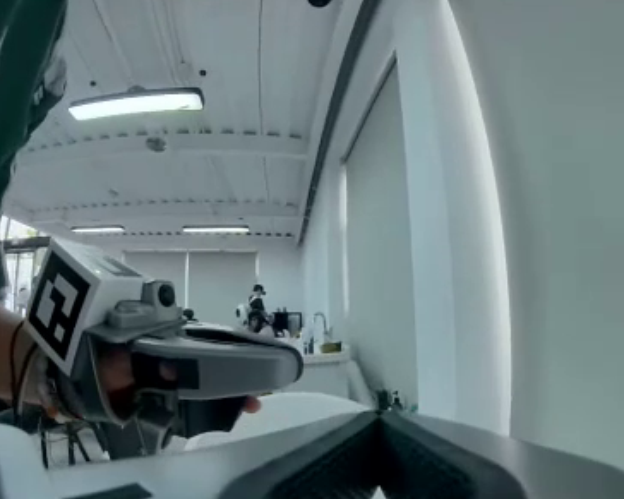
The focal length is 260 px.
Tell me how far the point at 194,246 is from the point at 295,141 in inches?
126.17

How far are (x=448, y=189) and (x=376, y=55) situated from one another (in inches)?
50.33

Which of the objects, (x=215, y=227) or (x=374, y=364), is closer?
(x=374, y=364)

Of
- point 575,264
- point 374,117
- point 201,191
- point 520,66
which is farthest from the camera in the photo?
point 201,191

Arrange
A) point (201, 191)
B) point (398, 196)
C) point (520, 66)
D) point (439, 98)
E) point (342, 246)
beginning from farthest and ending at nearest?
point (201, 191) → point (342, 246) → point (398, 196) → point (439, 98) → point (520, 66)

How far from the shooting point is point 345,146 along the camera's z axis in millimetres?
2243

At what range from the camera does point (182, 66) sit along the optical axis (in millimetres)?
1797

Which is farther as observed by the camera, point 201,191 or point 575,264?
point 201,191

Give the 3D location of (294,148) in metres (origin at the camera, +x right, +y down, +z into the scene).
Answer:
(-0.209, -1.029, 2.654)

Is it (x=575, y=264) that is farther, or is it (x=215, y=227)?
(x=215, y=227)

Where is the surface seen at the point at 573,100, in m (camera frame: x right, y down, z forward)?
(0.519, -0.346, 0.334)

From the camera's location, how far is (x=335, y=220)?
236.7 cm

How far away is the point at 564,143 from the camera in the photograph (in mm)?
367

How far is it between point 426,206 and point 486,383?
508mm

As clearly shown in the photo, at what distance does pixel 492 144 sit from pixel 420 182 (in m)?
0.24

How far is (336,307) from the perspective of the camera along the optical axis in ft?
7.23

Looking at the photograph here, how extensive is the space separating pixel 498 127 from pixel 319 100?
65.34 inches

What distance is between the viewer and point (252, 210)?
4.22m

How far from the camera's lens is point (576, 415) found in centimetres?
27.3

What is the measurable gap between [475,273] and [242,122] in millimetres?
2550

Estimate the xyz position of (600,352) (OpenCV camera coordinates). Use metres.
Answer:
(0.512, 0.183, 0.259)

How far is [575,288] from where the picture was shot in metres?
0.34

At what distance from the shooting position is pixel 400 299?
1.17m
